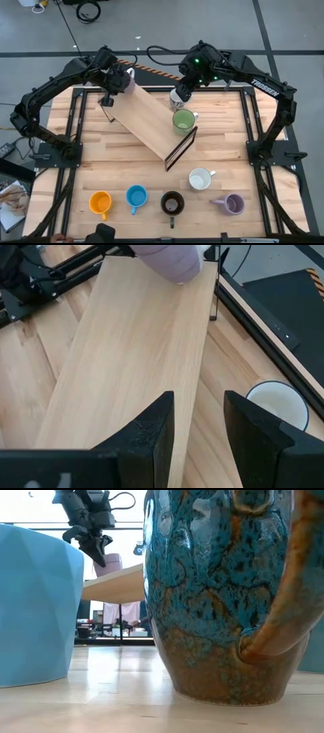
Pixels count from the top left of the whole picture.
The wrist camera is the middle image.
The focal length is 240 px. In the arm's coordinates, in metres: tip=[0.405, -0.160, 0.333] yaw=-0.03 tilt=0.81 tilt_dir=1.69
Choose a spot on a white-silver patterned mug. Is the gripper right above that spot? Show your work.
White-silver patterned mug: pixel (172, 255)
Where the gripper would land: (214, 450)
Error right in the image ≈ -0.034 m
Error up in the image ≈ 0.205 m
Image right, in the arm's axes = (cos(yaw), sin(yaw)) = (cos(-0.03), sin(-0.03)) = (1.000, -0.030)
Image up, in the arm's axes = (-sin(yaw), cos(yaw)) = (0.030, 1.000)
Move = error right · image right + error up · image up = -0.034 · (1.000, -0.030) + 0.205 · (0.030, 1.000) = (-0.028, 0.206) m
Target = tip + move = (0.405, -0.160) + (-0.028, 0.206) = (0.377, 0.046) m
Distance to move = √((-0.028)² + 0.206²) = 0.208 m
Lined up (within 0.02 m)? 0.208 ≥ 0.02, so no
